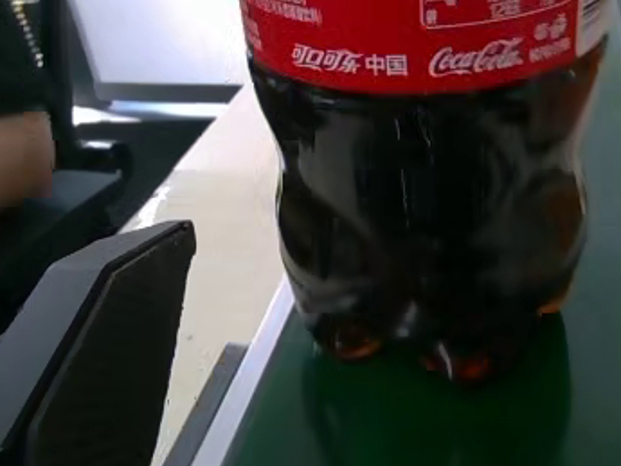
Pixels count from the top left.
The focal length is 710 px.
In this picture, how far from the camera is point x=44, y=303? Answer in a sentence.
Relative to the camera, point x=44, y=303 sits at a depth of 7.4 cm.
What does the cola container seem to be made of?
Clear plastic
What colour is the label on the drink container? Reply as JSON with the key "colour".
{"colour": "red"}
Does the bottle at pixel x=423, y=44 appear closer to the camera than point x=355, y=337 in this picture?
yep
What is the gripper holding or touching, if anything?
Nothing that can be seen
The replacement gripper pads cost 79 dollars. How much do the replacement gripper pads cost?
79 dollars
